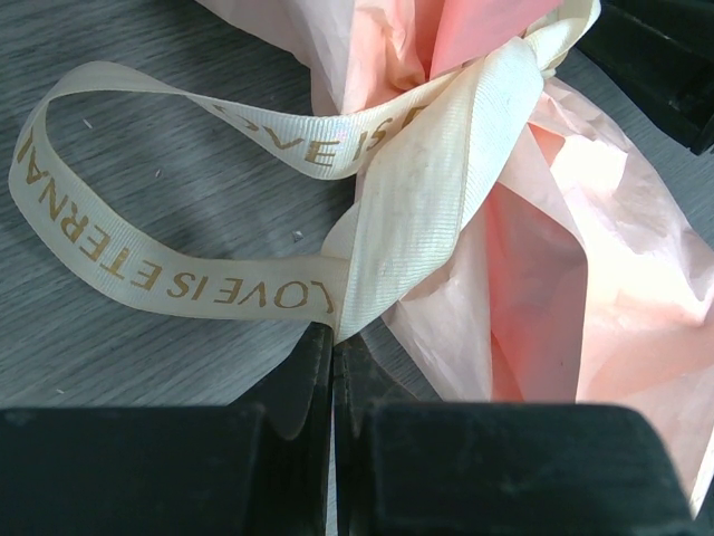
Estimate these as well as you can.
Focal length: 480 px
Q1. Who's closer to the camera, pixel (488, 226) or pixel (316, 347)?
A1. pixel (316, 347)

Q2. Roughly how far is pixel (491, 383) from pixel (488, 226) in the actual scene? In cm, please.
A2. 5.7 centimetres

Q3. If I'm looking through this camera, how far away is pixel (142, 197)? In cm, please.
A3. 15.6 centimetres

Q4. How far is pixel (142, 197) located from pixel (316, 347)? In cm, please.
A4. 8.5 centimetres

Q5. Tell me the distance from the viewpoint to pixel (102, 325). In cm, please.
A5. 15.6 centimetres

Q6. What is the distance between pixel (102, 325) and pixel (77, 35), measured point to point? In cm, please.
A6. 9.1 centimetres

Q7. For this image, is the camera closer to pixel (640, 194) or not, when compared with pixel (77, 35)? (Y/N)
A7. N

